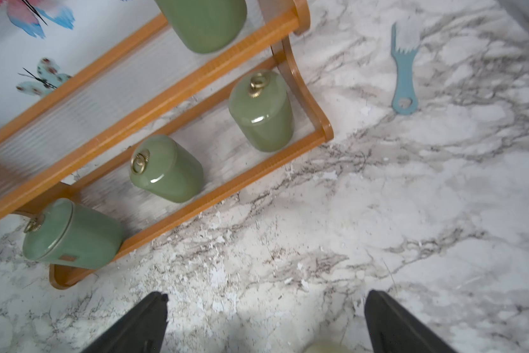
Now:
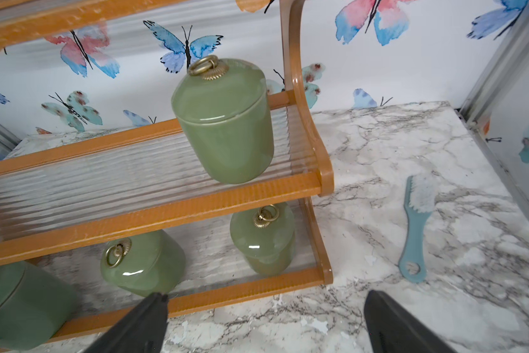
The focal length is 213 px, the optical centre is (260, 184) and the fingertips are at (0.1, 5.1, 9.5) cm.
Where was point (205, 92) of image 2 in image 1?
out of view
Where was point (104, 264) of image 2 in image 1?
[132, 173]
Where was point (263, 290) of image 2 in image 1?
[275, 162]
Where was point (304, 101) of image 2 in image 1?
out of view
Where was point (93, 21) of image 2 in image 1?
out of view
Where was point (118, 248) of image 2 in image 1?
[139, 157]
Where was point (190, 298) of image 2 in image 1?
[215, 190]
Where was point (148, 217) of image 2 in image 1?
[153, 104]
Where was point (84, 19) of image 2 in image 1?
out of view
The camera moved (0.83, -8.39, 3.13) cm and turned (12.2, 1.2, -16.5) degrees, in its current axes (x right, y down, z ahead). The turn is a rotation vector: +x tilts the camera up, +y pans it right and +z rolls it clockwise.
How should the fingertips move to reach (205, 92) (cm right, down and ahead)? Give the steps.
In image 1: out of view, so can't triangulate
Depth ≈ 14.7 cm
Right of the camera ≈ -3.8 cm
Down from the camera ≈ -5.9 cm
Offset = (right, down, depth) - fingertips = (-3.8, -5.9, 14.7) - (0.1, 5.1, 9.5) = (-3.9, -11.0, 5.2) cm
Between the fingers? no
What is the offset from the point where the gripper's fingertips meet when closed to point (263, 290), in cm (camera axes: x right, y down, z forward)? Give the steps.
In image 1: (275, 162)
Lens distortion: small, but non-square pixels can throw off triangulation
Depth ≈ 26.8 cm
Right of the camera ≈ 0.4 cm
Down from the camera ≈ 12.5 cm
Offset = (right, down, depth) - fingertips = (0.4, 12.5, 26.8) - (0.1, 5.1, 9.5) = (0.3, 7.4, 17.3) cm
Between the fingers? no
